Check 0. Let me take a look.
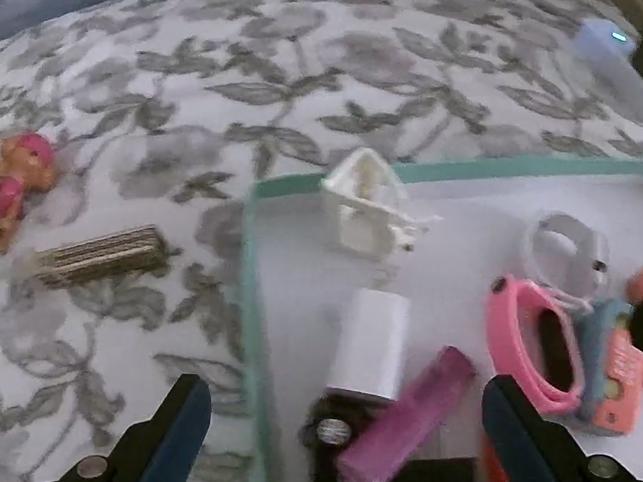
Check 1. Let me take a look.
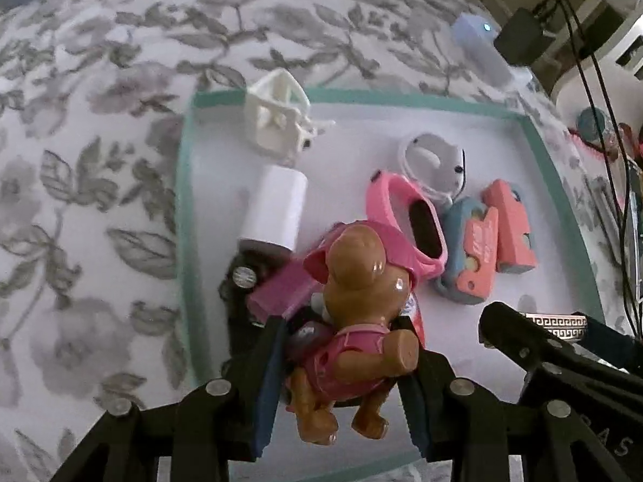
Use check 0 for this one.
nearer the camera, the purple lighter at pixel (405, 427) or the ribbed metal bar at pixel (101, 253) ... purple lighter
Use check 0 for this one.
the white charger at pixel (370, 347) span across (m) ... 0.03
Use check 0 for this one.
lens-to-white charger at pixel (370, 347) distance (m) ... 0.16
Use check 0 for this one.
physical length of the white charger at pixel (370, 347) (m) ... 0.04
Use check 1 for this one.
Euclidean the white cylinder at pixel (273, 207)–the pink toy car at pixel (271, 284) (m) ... 0.04
